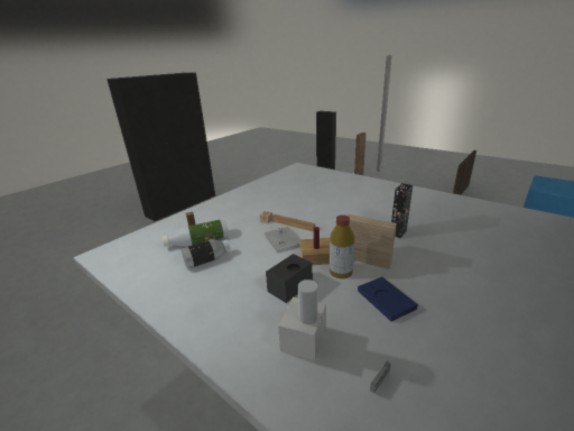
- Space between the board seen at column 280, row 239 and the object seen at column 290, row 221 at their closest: 25mm
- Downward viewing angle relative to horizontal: 27°
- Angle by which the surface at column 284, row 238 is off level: 2°
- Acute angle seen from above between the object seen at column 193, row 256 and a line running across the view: 30°
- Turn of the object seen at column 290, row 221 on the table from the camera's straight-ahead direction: 58°
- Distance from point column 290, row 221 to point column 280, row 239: 102mm
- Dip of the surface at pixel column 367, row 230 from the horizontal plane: 90°
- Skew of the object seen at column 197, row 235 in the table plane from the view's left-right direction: 22°
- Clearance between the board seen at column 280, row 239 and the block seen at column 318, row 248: 12mm
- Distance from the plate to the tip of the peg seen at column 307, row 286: 69mm
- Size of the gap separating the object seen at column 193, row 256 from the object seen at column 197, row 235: 48mm
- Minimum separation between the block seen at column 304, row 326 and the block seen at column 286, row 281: 54mm
